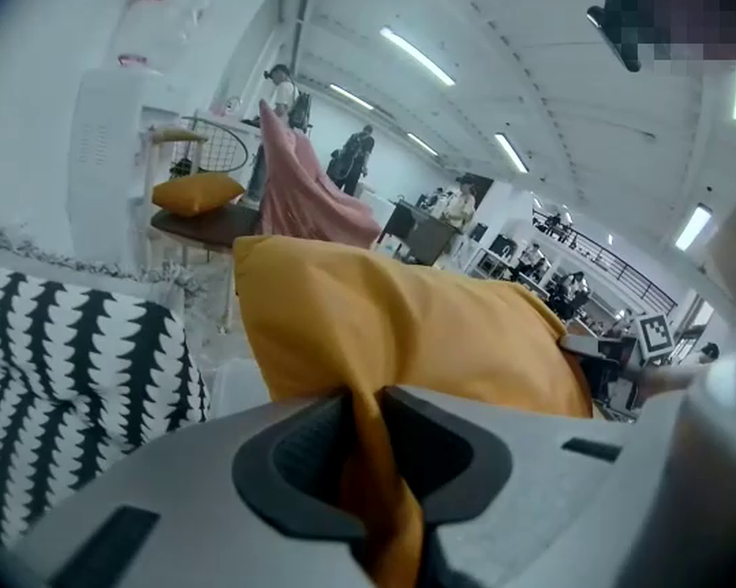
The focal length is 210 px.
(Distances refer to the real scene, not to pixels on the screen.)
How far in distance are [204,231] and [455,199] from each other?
2.800 metres

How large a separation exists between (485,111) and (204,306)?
4.698 meters

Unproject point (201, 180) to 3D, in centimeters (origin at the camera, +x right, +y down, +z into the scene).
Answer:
(-55.1, -37.1, 51.5)

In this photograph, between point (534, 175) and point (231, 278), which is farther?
point (534, 175)

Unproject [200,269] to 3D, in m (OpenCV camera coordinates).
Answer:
(-0.923, -0.129, 0.945)

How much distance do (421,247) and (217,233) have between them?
2395mm

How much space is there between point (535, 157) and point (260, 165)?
4.789 meters

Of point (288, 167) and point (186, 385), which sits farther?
point (288, 167)

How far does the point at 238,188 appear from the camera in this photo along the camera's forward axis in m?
0.725

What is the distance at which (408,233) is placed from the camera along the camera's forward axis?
2.954 m

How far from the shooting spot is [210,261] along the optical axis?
104.3cm

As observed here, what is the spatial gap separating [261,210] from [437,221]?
2.134 meters

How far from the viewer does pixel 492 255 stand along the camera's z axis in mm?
4645

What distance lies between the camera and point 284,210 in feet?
2.552

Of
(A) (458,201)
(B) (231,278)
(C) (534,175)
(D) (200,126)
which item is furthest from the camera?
(C) (534,175)

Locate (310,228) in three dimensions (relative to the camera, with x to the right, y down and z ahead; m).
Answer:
(-0.239, -0.273, 0.816)

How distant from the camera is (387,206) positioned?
12.916ft

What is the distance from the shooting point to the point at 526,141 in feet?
8.781

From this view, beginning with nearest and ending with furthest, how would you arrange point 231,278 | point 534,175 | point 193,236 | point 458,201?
point 193,236 → point 231,278 → point 458,201 → point 534,175

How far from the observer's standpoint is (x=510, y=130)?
270.8 cm

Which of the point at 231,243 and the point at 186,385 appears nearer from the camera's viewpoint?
the point at 186,385

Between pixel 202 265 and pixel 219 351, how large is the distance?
0.614 metres

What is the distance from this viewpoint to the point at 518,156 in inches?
115.65
